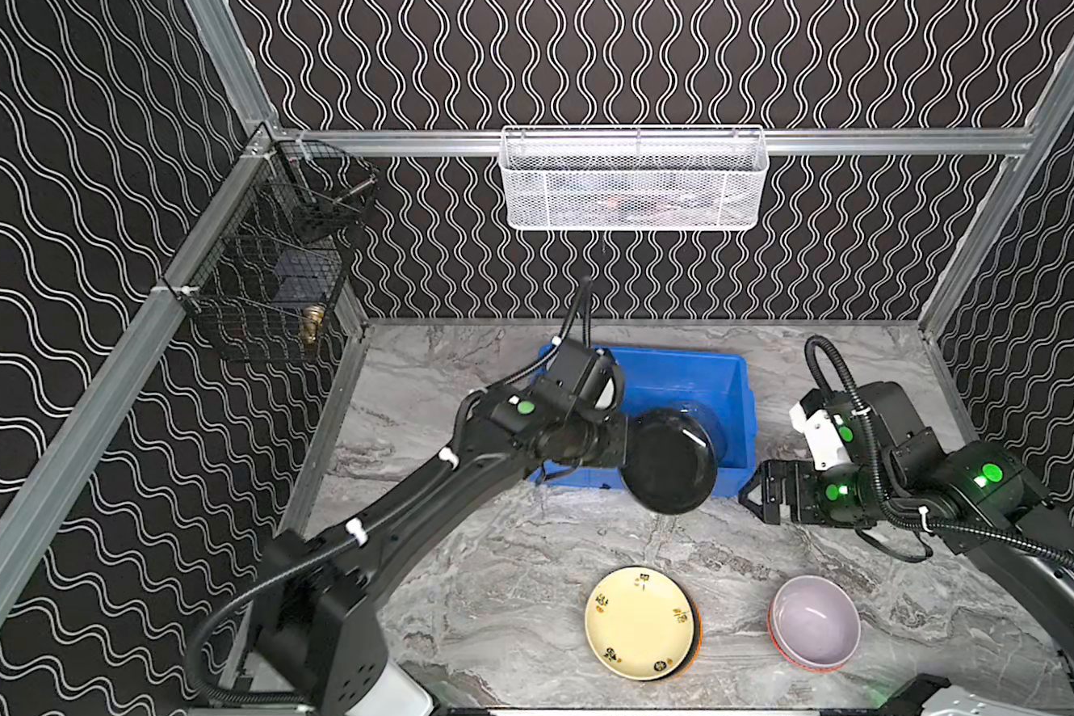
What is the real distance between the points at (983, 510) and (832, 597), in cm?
40.1
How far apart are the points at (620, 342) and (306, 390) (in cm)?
58.5
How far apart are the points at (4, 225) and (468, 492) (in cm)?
47.8
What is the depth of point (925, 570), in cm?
90.5
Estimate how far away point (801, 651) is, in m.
0.769
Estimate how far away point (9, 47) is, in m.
0.538
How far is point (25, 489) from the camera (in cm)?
54.6
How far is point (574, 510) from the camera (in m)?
0.965
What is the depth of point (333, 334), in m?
1.204
